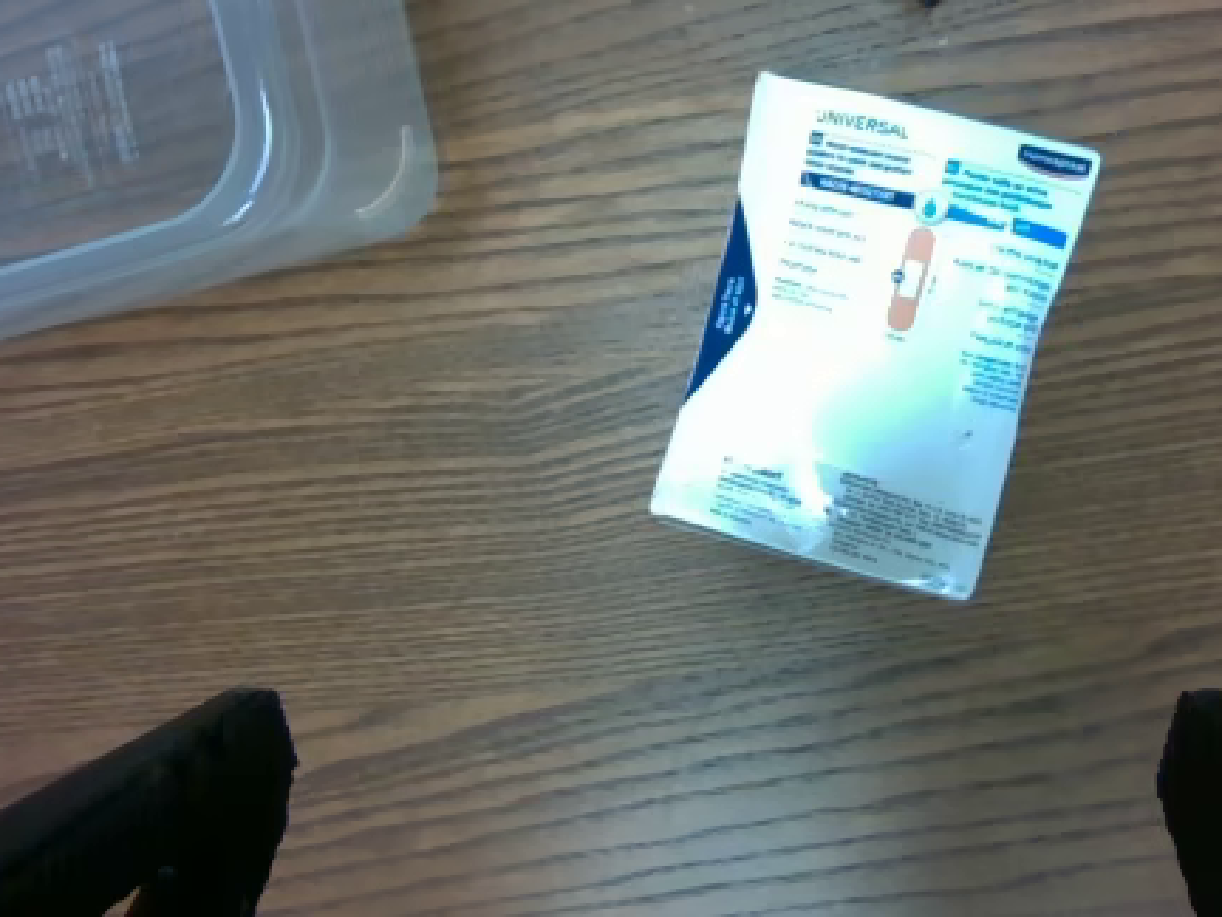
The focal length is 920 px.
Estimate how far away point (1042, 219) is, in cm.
20.2
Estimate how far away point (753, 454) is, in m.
0.22
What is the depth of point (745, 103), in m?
0.25
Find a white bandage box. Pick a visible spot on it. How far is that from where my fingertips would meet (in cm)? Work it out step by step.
Where the fingertips would meet: pixel (710, 741), depth ≈ 9.5 cm
White bandage box: pixel (878, 324), depth ≈ 21.0 cm
Forward = object depth - fingertip depth = 21.0 - 9.5 = 11.5 cm
Right of the fingertips ≈ 3.8 cm
Down from the fingertips ≈ -5.3 cm
Total distance = √(forward² + right² + down²) = √(11.5² + 3.8² + (-5.3)²) = 13.2 cm
